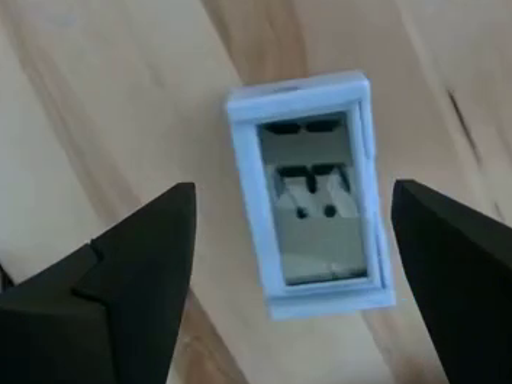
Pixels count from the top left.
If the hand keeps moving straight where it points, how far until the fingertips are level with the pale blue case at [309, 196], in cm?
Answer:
1.2
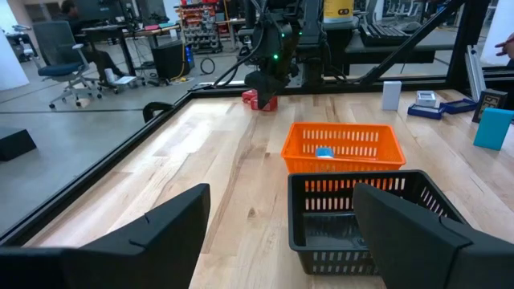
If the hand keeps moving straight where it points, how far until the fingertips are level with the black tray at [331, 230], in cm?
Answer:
15.2
